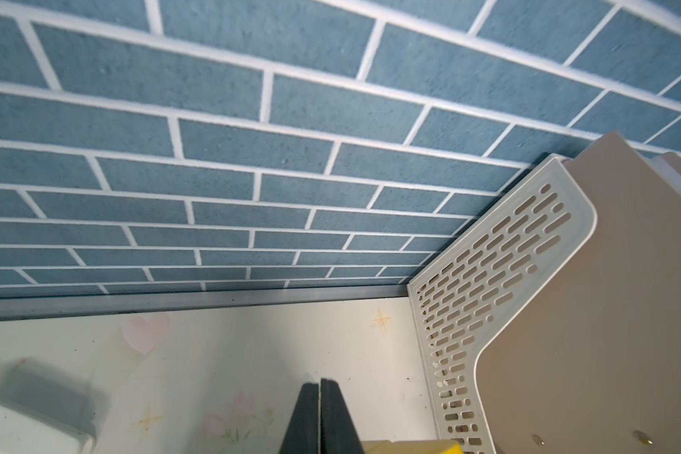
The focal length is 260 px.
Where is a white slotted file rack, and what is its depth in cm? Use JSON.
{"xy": [472, 290], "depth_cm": 34.3}
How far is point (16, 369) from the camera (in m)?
0.283
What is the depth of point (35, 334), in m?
0.304
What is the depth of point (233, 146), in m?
0.215
